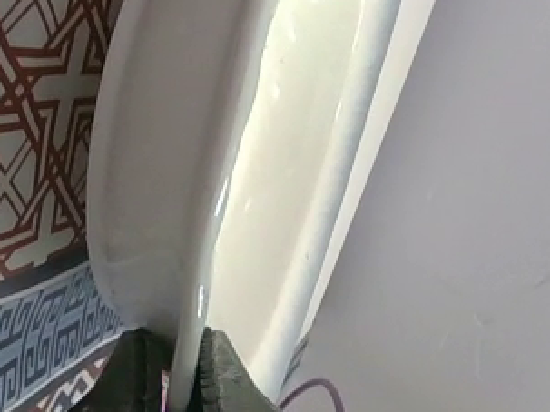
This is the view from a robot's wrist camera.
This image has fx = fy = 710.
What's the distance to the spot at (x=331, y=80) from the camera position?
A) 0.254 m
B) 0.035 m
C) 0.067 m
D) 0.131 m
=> A
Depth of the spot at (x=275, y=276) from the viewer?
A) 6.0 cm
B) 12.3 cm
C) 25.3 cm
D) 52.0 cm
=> C
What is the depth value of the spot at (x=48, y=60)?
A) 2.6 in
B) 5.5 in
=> B
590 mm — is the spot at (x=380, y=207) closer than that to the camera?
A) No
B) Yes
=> A
